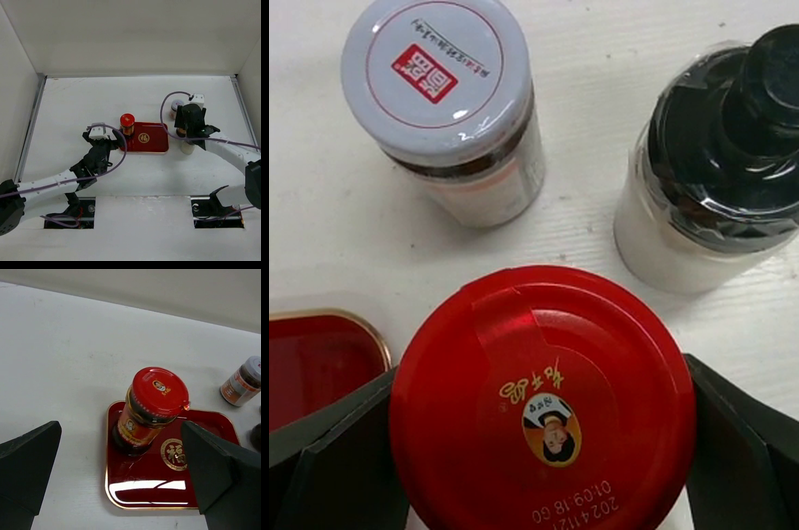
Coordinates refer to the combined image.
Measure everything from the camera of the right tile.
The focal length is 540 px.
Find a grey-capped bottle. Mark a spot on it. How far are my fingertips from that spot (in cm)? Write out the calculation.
Where the fingertips would meet: pixel (549, 369), depth ≈ 14.9 cm
Grey-capped bottle: pixel (440, 77), depth ≈ 16.9 cm
Ahead = object depth - fingertip depth = 16.9 - 14.9 = 2.0 cm
Right of the fingertips ≈ -3.5 cm
Down from the fingertips ≈ -9.0 cm
Straight-line distance = √(ahead² + right² + down²) = √(2.0² + (-3.5)² + (-9.0)²) = 9.9 cm
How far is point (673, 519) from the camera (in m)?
0.243
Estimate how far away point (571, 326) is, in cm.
11.2
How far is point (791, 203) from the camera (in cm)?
14.7
